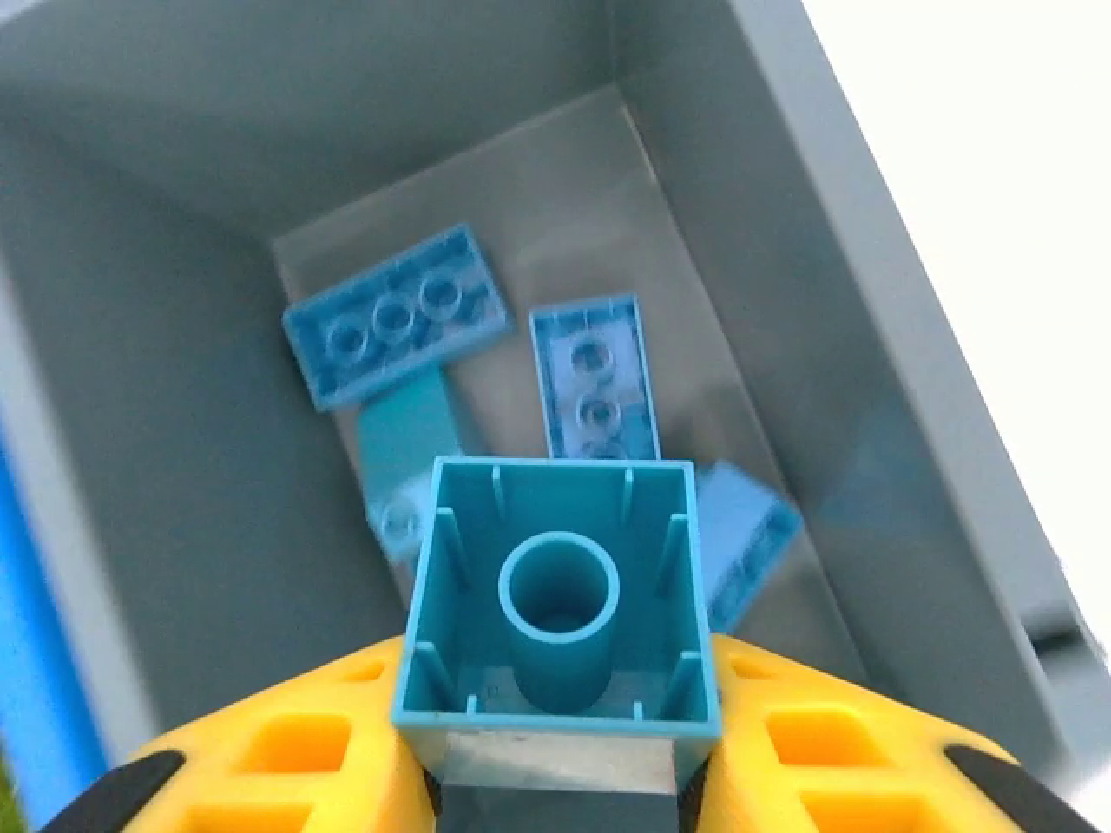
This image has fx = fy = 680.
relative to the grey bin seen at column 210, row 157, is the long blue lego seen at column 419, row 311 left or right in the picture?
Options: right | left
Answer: right
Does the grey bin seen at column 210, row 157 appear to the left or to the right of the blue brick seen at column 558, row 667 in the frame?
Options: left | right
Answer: left
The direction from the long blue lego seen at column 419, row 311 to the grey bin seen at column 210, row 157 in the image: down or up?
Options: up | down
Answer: up
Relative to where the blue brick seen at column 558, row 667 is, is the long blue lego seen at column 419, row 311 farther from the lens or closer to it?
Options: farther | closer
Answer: farther
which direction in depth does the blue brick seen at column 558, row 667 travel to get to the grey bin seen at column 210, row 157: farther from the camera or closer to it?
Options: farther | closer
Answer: farther
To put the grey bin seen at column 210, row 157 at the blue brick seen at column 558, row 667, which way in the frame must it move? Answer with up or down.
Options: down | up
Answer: down
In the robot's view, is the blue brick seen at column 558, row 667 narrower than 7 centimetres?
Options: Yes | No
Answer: Yes
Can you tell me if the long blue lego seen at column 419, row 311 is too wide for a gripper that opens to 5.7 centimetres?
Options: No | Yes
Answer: No
